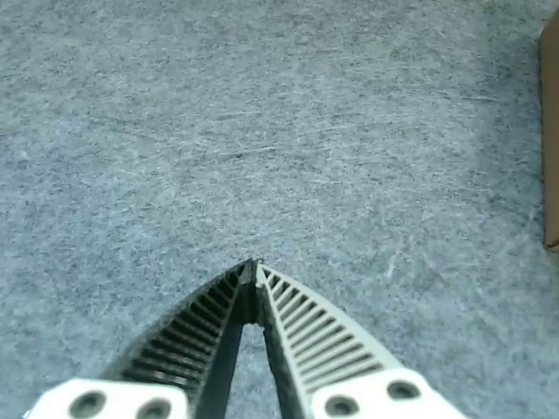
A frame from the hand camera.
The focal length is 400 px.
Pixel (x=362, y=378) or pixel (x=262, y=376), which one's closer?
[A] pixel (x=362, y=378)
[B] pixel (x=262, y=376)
A
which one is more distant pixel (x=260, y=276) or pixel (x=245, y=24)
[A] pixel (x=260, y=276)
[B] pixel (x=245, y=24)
B
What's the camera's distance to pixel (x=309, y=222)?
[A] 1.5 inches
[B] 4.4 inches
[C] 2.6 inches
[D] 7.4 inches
D
